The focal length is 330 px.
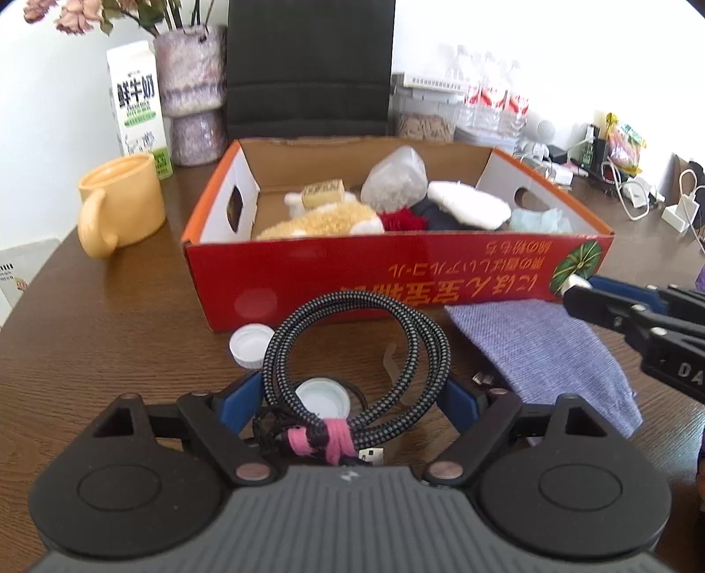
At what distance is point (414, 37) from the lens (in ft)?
1.53

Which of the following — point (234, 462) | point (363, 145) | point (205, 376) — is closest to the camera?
point (234, 462)

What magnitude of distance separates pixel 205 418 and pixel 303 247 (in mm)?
113

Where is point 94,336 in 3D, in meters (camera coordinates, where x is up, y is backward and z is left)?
(-0.032, -0.197, 0.199)

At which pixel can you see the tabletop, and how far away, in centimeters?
(110, 331), 20.2 centimeters

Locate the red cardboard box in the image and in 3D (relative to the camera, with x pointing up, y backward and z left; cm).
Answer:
[397, 282], at (0.7, -20.2, -2.9)

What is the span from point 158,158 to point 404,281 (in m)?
0.45

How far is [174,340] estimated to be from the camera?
0.20m

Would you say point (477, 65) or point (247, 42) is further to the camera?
point (477, 65)

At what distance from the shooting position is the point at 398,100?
464mm

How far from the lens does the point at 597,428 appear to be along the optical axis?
67 mm

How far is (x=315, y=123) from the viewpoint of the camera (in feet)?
1.52

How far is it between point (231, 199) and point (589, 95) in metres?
0.84

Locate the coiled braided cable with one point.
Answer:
[357,353]

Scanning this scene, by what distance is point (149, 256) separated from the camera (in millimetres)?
276

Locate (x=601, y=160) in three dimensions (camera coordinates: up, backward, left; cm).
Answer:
(32.9, -58.1, -61.3)

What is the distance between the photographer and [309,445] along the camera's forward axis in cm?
10.5

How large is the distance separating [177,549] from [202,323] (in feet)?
0.65

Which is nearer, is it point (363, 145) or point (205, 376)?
point (205, 376)

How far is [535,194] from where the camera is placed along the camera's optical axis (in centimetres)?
31.1
